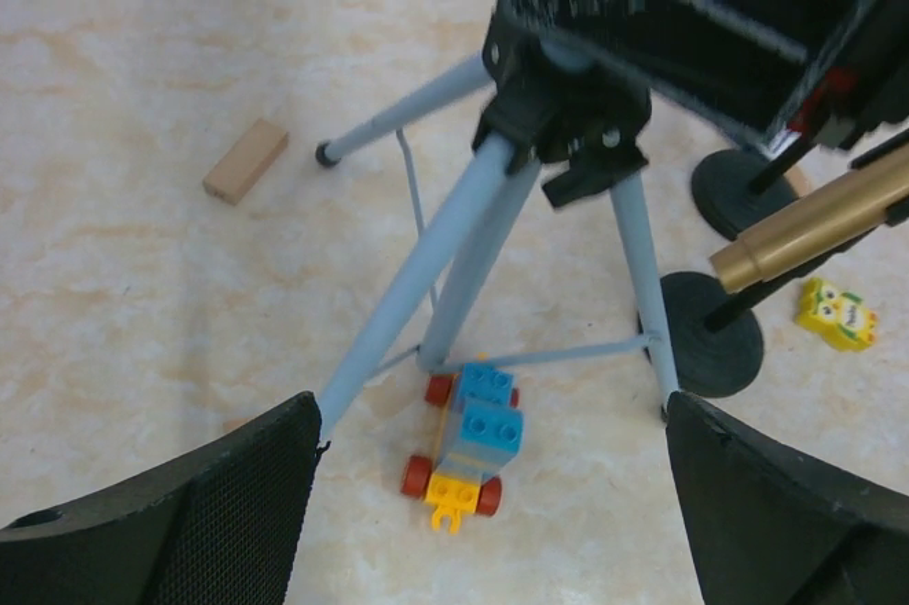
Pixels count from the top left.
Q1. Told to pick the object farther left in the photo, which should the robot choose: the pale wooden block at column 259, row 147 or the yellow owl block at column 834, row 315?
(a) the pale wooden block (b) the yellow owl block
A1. (a)

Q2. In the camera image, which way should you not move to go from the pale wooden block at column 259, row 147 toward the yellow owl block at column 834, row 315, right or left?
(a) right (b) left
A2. (b)

